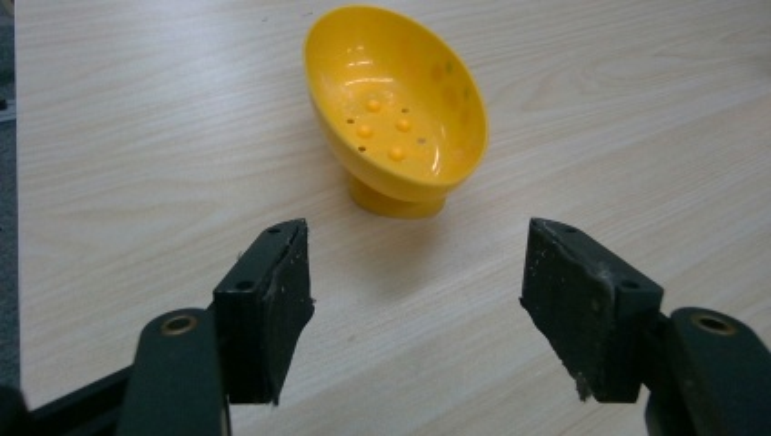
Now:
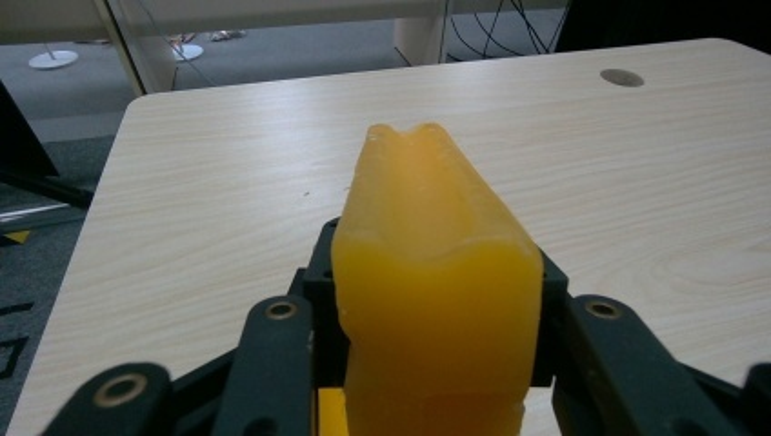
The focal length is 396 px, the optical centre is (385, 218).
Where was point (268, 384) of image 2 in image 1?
on the gripper
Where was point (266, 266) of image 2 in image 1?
[239, 82]
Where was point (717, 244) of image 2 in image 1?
[628, 57]
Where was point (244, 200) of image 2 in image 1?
[197, 27]
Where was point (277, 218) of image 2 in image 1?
[238, 43]
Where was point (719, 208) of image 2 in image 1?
[630, 31]
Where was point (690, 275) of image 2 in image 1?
[609, 78]
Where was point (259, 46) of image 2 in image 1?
out of view
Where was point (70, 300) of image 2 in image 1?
[31, 119]
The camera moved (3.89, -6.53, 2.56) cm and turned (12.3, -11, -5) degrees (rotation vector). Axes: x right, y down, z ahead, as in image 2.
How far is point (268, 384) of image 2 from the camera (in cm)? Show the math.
In image 1: it moves with the camera, so can't triangulate
Depth ≈ 5.5 cm
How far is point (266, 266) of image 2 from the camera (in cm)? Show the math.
In image 1: (239, 82)
Lens distortion: small
Without the rotation = (239, 82) rotated by (-12.3, 11, 5) degrees = (333, 168)
Parallax in y = 168 − 266 = -98 px
Pixels from centre = 168 − 218 = -50 px
Depth = (focal length × move down − pixels from centre × move ahead) / parallax = (396 × (-6.53) − (-50) × 2.56) / (-98) = (-2585.88 − (-128)) / (-98) = -2457.88 / (-98) = 25.1 cm
